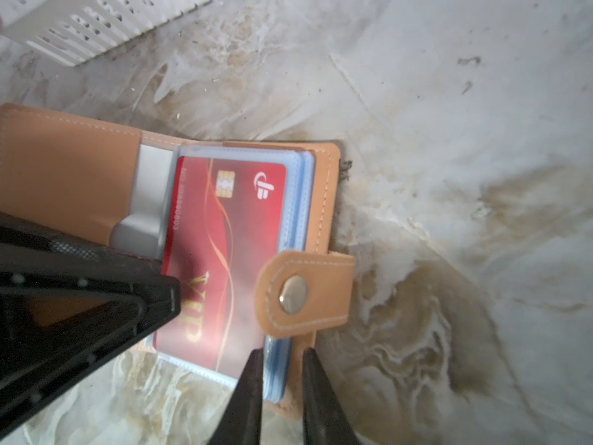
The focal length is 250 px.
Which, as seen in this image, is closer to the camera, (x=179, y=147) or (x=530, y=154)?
(x=530, y=154)

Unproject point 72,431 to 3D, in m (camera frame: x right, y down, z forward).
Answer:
(-0.132, 0.114, 0.139)

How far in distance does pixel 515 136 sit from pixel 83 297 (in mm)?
154

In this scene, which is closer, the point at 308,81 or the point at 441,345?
the point at 441,345

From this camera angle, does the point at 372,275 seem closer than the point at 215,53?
Yes

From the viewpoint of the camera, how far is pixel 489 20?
0.314 ft

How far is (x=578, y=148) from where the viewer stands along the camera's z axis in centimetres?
8.6

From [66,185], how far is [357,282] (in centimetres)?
14.4

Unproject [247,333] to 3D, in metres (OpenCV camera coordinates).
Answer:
(-0.020, 0.043, 0.102)

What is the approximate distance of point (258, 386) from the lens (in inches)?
2.95

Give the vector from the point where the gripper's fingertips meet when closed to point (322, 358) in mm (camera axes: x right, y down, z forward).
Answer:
(15, 2, 8)

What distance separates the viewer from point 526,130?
0.090m

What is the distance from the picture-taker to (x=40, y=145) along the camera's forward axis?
0.373ft

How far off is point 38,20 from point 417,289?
0.212 meters

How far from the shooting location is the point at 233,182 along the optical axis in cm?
10.8

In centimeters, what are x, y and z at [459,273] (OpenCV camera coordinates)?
(5.8, 1.7, 9.3)

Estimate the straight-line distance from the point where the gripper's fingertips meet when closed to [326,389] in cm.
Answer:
2.6

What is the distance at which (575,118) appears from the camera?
87 millimetres

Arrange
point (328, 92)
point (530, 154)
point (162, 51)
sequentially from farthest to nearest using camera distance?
point (162, 51), point (328, 92), point (530, 154)

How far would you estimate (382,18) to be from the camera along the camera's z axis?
4.18 inches

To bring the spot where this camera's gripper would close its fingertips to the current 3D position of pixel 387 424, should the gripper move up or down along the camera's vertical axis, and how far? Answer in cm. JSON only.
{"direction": "down", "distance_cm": 2.0}

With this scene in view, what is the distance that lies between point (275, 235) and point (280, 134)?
0.046 m

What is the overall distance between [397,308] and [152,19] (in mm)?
184

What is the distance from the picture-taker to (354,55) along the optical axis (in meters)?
0.109

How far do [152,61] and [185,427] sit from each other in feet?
0.608

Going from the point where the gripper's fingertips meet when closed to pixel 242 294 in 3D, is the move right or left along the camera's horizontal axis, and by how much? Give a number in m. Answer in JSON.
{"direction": "left", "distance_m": 0.018}

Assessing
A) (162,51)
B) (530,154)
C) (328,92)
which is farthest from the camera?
(162,51)
